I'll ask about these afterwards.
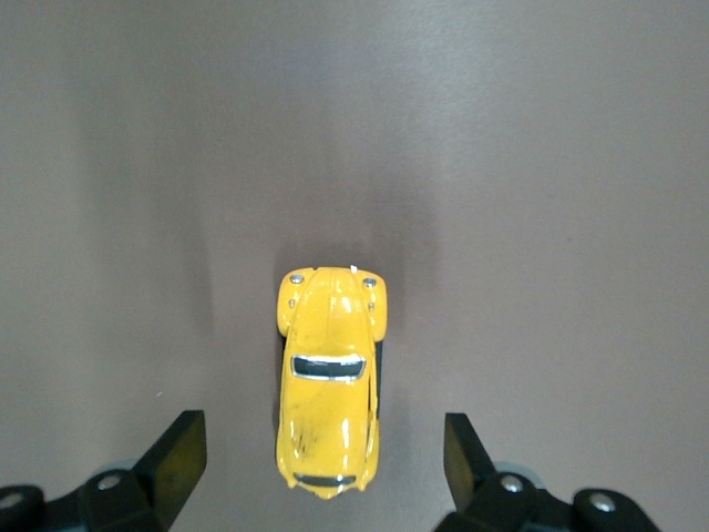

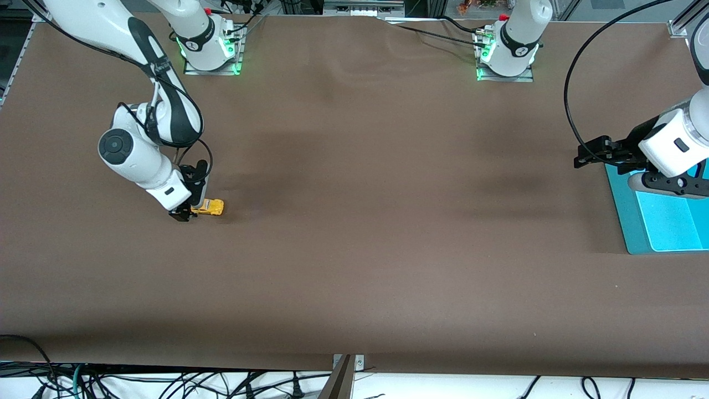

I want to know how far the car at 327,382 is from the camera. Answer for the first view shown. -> 0.168 meters.
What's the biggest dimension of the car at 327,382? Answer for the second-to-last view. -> Around 0.095 meters long.
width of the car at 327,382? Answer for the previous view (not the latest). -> Roughly 0.039 meters.
